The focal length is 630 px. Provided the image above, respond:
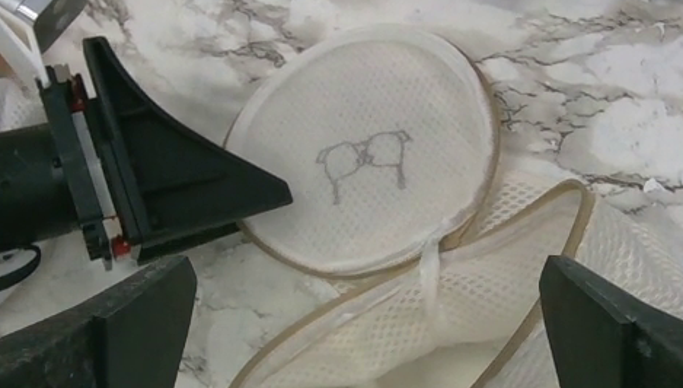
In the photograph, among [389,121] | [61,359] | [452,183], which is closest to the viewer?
[61,359]

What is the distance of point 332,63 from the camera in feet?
1.29

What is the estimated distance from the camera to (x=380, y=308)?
0.982 ft

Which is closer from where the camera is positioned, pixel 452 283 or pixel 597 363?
pixel 597 363

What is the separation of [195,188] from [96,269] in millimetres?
150

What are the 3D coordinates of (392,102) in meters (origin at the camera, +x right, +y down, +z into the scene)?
(0.031, -0.054, 0.374)

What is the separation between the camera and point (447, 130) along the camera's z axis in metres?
0.36

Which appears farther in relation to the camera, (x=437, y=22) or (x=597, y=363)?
(x=437, y=22)

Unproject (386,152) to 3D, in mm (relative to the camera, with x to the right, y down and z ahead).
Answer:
(27, -24, 362)

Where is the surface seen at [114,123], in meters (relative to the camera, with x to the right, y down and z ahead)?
(-0.102, -0.032, 0.294)

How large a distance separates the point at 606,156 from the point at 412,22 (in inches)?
5.61

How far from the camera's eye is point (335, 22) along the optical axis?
40.5 centimetres

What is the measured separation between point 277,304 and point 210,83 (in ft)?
0.51

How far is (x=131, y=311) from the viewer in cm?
11.6

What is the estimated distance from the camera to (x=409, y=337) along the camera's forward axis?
0.29 metres

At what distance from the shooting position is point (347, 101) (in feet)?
1.26

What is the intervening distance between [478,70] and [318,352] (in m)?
0.18

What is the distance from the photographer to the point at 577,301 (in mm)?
119

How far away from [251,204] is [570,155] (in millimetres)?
173

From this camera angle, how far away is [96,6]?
475mm

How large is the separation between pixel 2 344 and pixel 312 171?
0.904ft

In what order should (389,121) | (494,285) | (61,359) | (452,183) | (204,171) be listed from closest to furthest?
(61,359) → (494,285) → (204,171) → (452,183) → (389,121)

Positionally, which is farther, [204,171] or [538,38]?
[538,38]
